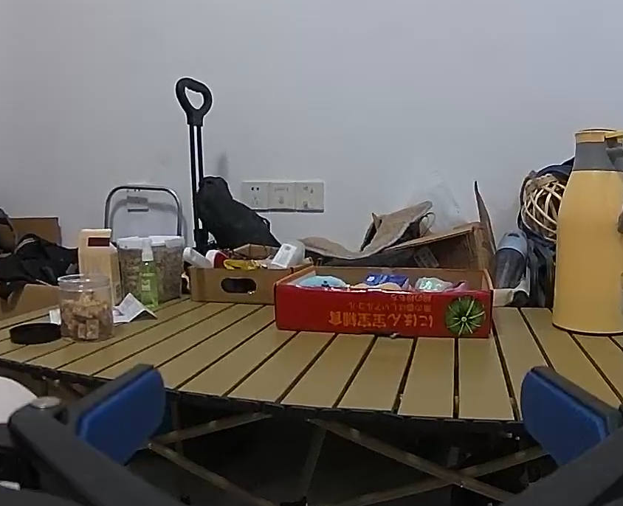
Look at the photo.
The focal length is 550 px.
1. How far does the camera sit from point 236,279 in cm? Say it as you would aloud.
One hundred five centimetres
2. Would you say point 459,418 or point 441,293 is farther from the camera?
Point 441,293
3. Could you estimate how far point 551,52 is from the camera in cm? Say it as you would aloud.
One hundred forty-three centimetres
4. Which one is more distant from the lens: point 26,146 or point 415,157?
Point 26,146
